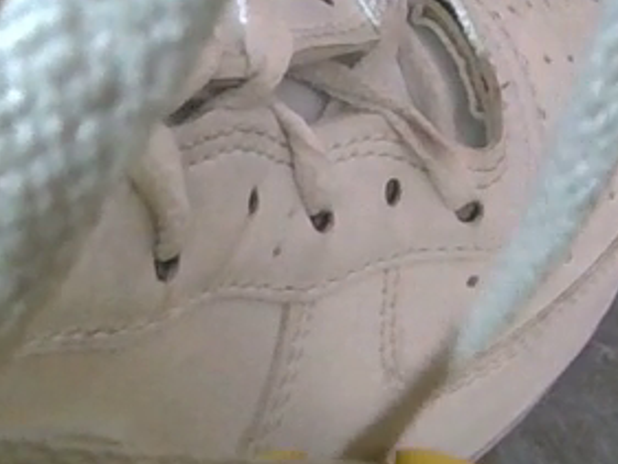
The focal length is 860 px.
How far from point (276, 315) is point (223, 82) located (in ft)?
0.101

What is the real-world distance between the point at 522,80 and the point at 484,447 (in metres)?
0.065

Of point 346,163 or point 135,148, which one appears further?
point 346,163

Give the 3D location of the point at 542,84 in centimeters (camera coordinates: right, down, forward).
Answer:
(3.9, -2.5, 14.0)

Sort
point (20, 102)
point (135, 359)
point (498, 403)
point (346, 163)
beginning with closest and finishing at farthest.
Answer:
point (20, 102), point (135, 359), point (346, 163), point (498, 403)

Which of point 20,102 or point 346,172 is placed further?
point 346,172

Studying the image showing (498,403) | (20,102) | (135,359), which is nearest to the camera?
(20,102)

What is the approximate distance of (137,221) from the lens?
0.081m

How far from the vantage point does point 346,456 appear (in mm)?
121

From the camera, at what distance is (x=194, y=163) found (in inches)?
3.44

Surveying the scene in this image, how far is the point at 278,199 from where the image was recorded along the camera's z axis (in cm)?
10.1

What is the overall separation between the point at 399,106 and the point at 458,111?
14mm

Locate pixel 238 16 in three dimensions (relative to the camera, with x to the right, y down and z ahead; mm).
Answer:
(-8, -25, 97)

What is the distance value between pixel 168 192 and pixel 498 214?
5.9 cm

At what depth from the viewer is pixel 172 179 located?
0.083 meters

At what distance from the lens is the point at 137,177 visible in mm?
79

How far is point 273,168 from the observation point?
0.100m

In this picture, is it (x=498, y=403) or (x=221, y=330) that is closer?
(x=221, y=330)

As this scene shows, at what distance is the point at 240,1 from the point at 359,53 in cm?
2.0

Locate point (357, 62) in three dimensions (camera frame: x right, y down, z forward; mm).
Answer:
(7, -23, 115)

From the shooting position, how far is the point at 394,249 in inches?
4.63

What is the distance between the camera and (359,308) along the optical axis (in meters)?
0.116

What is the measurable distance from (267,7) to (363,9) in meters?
0.019
